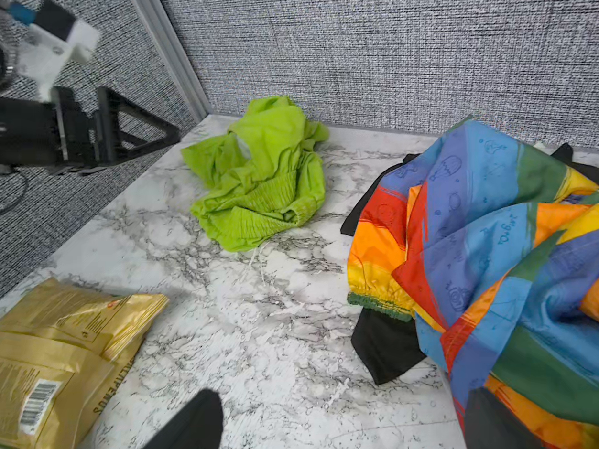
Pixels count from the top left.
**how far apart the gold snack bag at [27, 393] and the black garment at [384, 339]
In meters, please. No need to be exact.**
0.38 m.

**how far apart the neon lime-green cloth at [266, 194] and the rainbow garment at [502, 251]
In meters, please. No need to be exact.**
0.34 m.

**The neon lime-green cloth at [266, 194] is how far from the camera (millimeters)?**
496 mm.

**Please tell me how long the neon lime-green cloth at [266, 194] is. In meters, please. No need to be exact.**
0.30 m.

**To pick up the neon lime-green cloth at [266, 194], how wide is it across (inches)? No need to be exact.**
7 in.

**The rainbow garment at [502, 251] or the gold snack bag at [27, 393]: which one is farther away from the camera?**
The gold snack bag.

